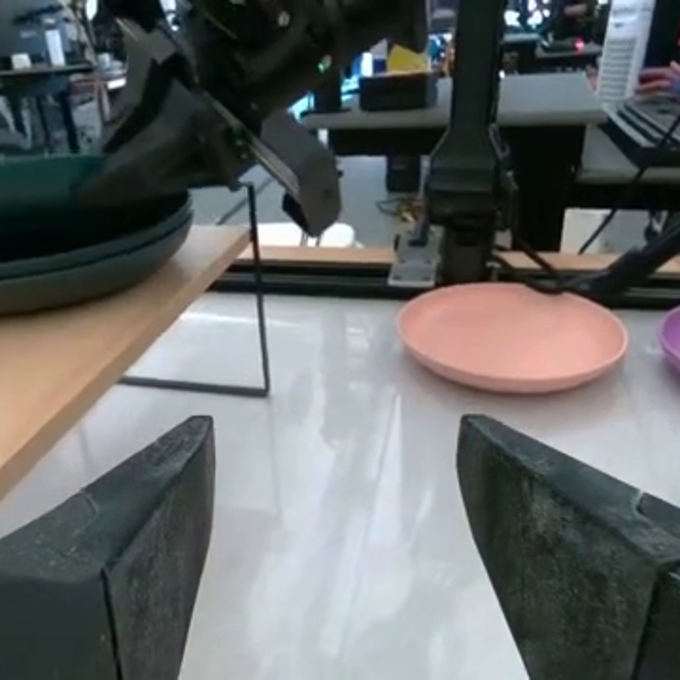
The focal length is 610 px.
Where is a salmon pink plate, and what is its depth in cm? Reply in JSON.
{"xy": [507, 339], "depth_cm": 56.1}
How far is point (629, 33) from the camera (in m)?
2.511
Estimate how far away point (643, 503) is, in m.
0.070
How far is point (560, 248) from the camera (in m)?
0.909
